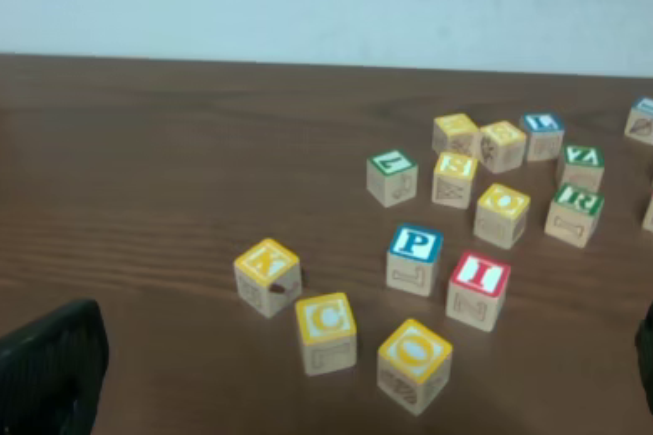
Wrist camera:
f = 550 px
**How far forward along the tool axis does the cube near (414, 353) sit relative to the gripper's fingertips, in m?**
0.135m

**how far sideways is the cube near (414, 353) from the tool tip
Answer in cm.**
2.5cm right

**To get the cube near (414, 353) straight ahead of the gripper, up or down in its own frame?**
down

